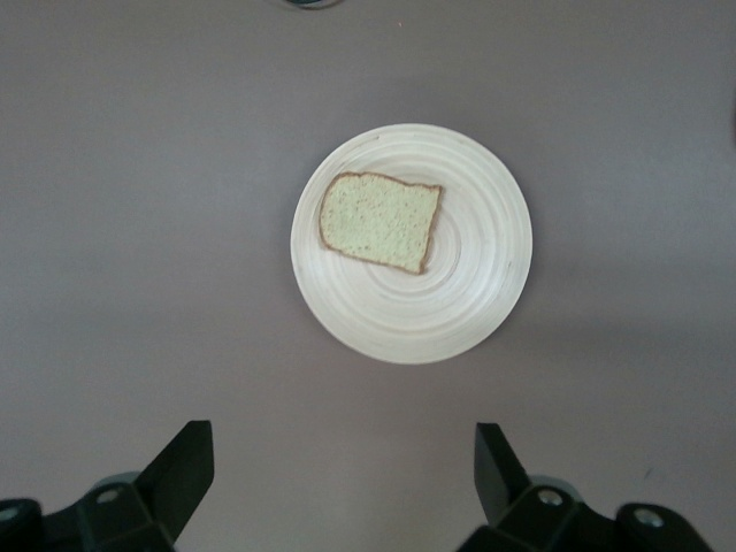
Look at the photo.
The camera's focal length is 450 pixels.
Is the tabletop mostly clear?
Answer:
Yes
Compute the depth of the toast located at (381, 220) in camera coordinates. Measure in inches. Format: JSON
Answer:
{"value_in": 22.3}
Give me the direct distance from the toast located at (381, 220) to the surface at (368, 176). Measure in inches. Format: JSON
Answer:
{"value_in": 2.2}
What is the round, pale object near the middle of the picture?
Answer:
A plate
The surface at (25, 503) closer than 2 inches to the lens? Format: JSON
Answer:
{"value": false}
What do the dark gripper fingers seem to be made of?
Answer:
Black plastic or metal
